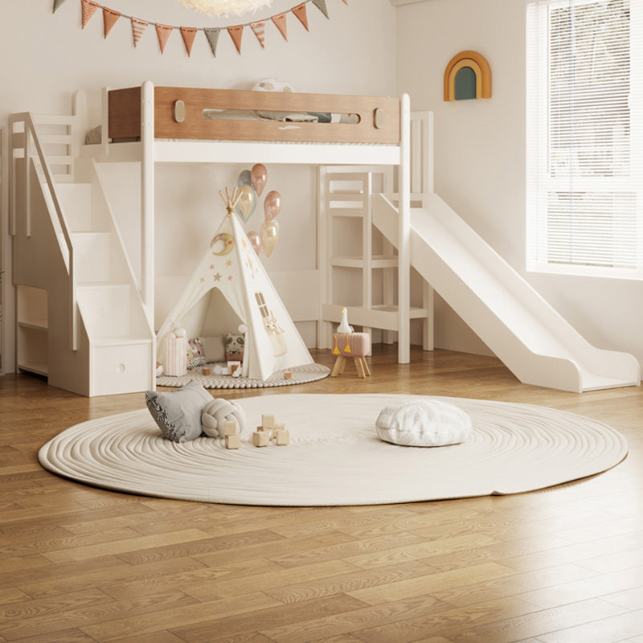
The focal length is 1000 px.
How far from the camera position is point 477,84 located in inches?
245

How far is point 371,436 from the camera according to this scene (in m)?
3.86

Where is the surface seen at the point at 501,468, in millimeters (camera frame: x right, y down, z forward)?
(611, 499, 3406)

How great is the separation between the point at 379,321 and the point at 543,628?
419cm

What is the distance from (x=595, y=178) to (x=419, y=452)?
8.64 ft

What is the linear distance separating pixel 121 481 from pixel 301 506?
622mm

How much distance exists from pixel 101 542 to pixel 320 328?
4106mm

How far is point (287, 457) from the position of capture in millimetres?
3529

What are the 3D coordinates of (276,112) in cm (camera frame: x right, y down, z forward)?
(-24, -113, 539)

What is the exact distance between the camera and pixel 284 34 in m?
6.36

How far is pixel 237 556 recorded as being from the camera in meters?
2.55

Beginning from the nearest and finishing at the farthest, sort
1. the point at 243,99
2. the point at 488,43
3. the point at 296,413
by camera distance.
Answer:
1. the point at 296,413
2. the point at 243,99
3. the point at 488,43

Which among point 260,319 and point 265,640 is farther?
point 260,319

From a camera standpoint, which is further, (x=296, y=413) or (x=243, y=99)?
(x=243, y=99)

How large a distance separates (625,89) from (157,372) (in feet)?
9.64

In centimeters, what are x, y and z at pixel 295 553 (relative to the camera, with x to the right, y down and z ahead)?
(-7, 60, 258)

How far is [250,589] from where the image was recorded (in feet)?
7.56

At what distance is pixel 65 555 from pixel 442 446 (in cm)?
160

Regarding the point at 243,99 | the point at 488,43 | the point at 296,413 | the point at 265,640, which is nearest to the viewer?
the point at 265,640

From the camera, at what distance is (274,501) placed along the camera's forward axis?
3.02m

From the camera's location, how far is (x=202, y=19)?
6.11 meters

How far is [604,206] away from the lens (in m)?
5.55

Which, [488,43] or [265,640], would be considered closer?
[265,640]
